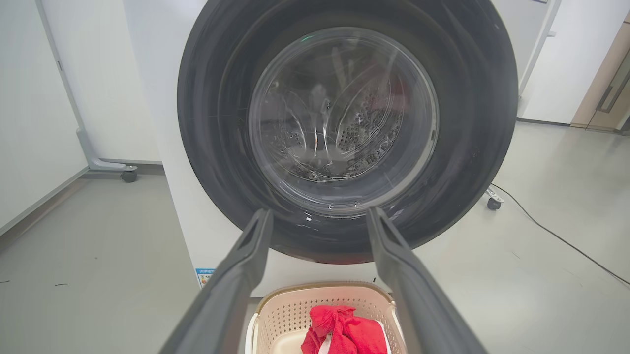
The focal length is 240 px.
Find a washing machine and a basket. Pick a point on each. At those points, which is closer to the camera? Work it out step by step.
Washing machine: at (333, 102), depth ≈ 39.2 cm
Basket: at (278, 325), depth ≈ 48.8 cm
Compare the depths: 39.2 < 48.8
Closer to the camera: washing machine
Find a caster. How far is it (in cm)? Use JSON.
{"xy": [130, 175], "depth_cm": 93.9}
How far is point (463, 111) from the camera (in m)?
0.34
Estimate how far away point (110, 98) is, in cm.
78.7
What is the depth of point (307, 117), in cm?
40.3
